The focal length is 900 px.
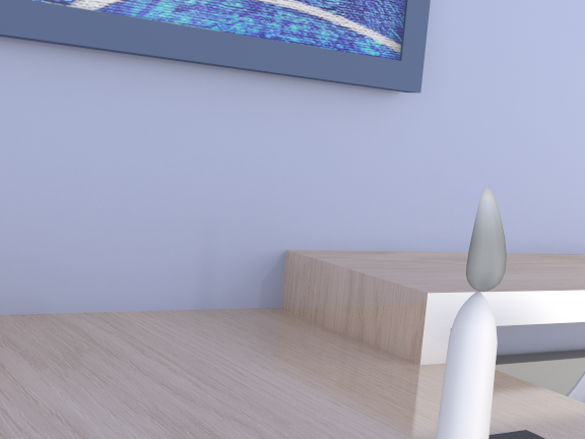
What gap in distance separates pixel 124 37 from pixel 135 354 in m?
0.55

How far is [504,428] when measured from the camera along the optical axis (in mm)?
1189

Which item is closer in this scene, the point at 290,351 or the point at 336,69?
the point at 290,351

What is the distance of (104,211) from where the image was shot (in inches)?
65.4

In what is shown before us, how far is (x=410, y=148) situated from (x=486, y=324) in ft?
5.68

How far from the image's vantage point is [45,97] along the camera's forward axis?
62.2 inches

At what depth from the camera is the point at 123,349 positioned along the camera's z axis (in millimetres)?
1429

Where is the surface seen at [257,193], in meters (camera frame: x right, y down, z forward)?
(-0.07, -0.05, 1.82)

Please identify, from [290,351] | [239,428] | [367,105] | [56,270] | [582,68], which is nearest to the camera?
[239,428]

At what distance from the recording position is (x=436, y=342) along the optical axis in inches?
59.4

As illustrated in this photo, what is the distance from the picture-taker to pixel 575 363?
2269 mm

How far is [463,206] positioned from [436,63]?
0.34m

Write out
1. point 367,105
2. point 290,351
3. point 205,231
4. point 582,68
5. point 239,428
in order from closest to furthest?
1. point 239,428
2. point 290,351
3. point 205,231
4. point 367,105
5. point 582,68

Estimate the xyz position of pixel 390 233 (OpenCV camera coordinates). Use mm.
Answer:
(219, 31, 2009)

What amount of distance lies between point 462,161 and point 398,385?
866 mm

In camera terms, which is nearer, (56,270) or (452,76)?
(56,270)

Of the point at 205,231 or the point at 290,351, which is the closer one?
the point at 290,351

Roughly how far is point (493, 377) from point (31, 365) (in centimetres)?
109

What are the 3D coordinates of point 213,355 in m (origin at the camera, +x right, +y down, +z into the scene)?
(-0.13, 0.22, 1.44)

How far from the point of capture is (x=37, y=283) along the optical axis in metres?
1.62

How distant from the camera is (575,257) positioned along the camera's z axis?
225cm

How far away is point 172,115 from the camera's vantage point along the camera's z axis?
1706mm

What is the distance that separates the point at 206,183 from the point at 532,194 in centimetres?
90
